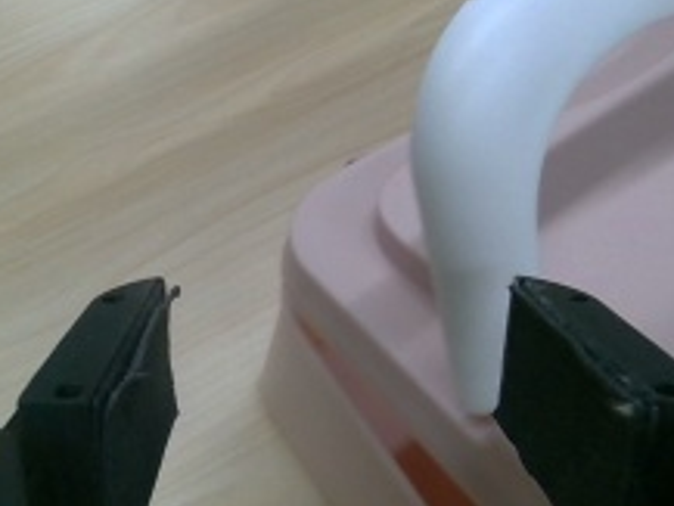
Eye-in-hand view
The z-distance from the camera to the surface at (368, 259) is 175 mm.
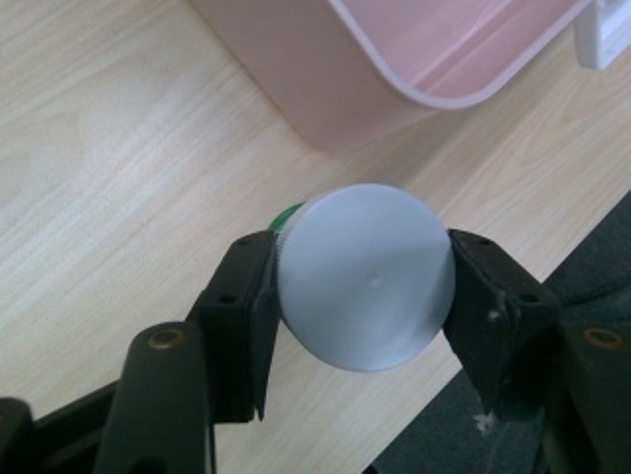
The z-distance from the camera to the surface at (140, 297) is 222 mm.
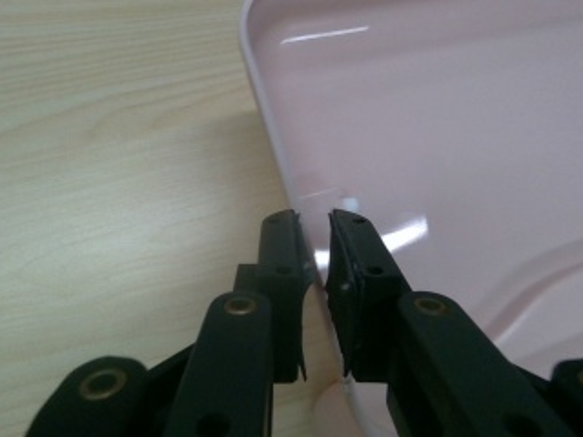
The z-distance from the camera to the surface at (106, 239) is 204 mm.
